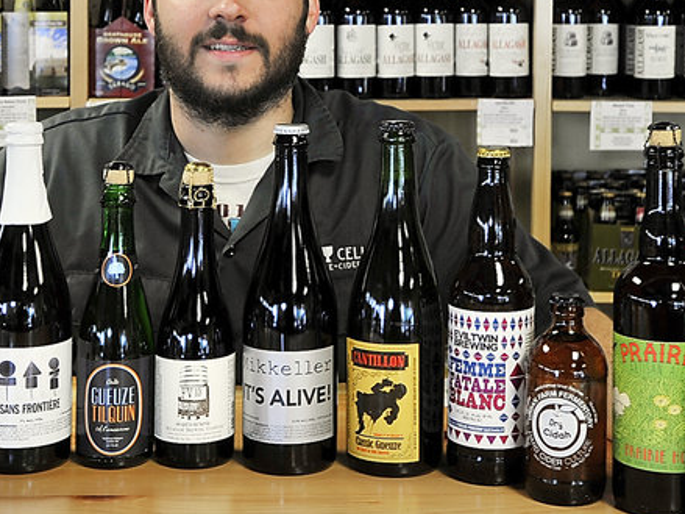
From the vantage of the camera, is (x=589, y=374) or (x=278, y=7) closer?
(x=589, y=374)

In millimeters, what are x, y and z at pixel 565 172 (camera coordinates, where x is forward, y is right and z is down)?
(3155, 548, -208)

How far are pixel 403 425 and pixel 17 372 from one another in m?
0.32

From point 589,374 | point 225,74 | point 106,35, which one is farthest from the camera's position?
point 106,35

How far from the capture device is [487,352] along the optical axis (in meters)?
1.03

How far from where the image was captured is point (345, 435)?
3.88ft

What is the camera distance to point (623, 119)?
2871 mm

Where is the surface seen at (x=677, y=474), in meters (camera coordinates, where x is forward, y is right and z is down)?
(0.98, 0.25, 0.16)

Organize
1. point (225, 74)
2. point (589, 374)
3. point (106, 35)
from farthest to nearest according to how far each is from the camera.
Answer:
point (106, 35), point (225, 74), point (589, 374)

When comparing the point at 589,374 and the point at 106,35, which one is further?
the point at 106,35

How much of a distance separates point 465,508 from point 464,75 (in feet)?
6.44

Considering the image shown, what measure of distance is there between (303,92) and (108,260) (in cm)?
89

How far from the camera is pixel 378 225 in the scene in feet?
3.68

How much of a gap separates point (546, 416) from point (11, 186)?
49 cm

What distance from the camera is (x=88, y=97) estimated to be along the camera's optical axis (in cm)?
277

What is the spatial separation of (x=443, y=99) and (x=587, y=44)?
14.3 inches

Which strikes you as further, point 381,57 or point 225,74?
point 381,57

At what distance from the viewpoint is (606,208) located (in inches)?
115

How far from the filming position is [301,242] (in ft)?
3.67

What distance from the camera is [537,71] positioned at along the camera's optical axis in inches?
112

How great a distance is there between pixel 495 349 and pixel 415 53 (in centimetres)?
189

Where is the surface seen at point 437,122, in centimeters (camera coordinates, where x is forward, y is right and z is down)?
(326, 24, -35)

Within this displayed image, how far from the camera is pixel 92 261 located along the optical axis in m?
1.80
